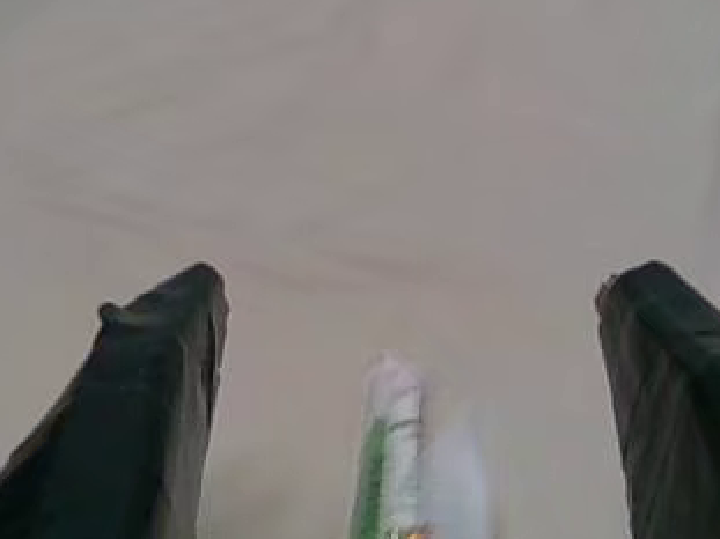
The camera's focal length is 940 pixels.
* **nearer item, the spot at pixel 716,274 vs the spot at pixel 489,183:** spot at pixel 716,274
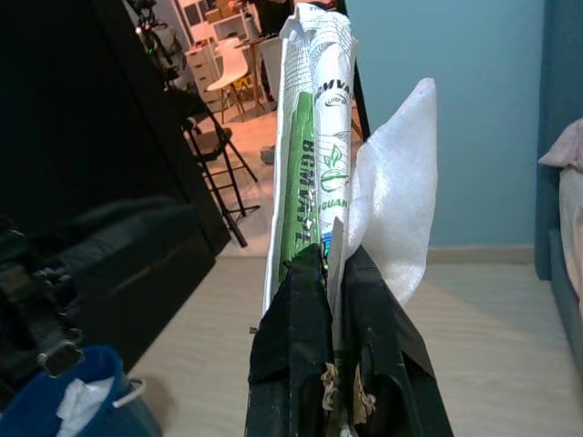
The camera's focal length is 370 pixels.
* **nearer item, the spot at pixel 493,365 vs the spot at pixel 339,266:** spot at pixel 339,266
